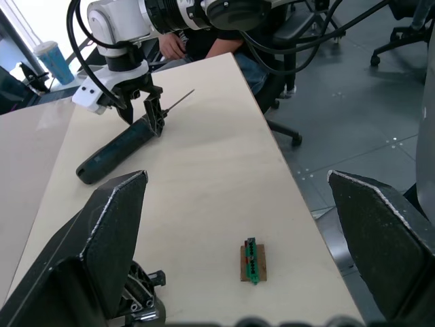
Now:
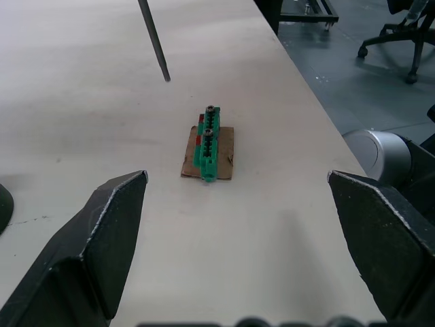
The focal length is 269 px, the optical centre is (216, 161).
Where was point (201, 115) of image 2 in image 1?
[245, 241]
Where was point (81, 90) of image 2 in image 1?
[173, 223]
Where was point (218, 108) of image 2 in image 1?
[254, 238]
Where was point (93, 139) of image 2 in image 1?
[190, 260]
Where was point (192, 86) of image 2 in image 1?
[235, 212]
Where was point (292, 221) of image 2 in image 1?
[298, 305]
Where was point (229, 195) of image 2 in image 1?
[266, 292]
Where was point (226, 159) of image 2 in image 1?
[262, 267]
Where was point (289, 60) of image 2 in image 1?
[292, 180]
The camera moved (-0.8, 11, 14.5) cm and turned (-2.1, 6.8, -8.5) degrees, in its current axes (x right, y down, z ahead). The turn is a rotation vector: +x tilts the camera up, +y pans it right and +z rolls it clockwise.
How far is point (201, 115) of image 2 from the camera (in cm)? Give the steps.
Same point in image 1: (245, 241)
Lens distortion: small
Corrected for the turn = (245, 241) rotated by (2.1, -6.8, 8.5) degrees = (202, 231)
Shift in y = 231 − 115 = 116 px
Pixels from centre = 231 − 161 = 70 px
Depth = (focal length × move down − pixels from centre × move ahead) / shift = (269 × 11 − 70 × 14.5) / 116 = (2959 − 1015) / 116 = 1944 / 116 = 16.8 cm
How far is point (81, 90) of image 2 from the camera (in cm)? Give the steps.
Same point in image 1: (173, 223)
Lens distortion: small
Corrected for the turn = (173, 223) rotated by (2.1, -6.8, 8.5) degrees = (132, 205)
Shift in y = 205 − 90 = 115 px
Pixels from centre = 205 − 161 = 44 px
Depth = (focal length × move down − pixels from centre × move ahead) / shift = (269 × 11 − 44 × 14.5) / 115 = (2959 − 638) / 115 = 2321 / 115 = 20.2 cm
